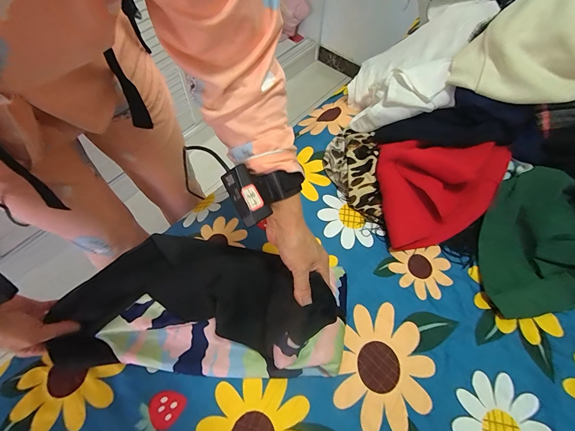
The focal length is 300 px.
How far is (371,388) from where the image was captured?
41.7 cm

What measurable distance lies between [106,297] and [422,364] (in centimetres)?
49.8

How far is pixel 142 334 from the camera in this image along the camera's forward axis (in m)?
0.424

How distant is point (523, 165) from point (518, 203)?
0.267ft

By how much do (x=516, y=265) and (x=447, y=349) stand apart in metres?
0.193

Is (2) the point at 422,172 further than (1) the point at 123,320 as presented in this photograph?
Yes

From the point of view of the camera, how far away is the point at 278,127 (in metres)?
0.349

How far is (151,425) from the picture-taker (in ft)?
1.286

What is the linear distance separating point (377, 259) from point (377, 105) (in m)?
0.318

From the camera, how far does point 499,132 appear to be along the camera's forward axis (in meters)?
0.548

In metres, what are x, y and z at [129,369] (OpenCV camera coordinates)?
(-0.221, 0.216, 0.421)

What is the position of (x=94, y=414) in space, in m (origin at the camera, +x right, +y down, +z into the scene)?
(-0.257, 0.265, 0.402)

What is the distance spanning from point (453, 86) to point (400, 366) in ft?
1.634

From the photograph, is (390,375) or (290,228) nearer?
(290,228)

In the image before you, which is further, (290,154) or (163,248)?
(163,248)

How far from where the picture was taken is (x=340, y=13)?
146.1 centimetres

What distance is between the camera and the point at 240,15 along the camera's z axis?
0.880 ft

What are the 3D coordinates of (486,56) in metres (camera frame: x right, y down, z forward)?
(0.347, -0.278, 0.526)

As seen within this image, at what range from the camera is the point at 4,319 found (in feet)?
1.258

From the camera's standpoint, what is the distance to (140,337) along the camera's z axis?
0.422 meters

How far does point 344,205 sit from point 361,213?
0.036 meters

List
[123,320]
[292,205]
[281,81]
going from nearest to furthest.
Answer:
[281,81]
[292,205]
[123,320]

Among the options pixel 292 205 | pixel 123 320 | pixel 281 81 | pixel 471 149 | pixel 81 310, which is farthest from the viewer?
pixel 471 149
